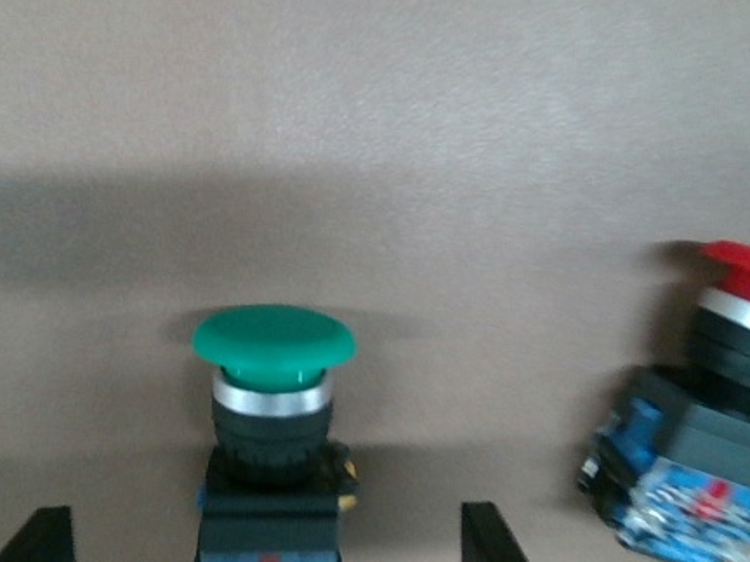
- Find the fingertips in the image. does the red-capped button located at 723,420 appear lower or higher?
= higher
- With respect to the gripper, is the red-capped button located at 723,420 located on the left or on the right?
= right
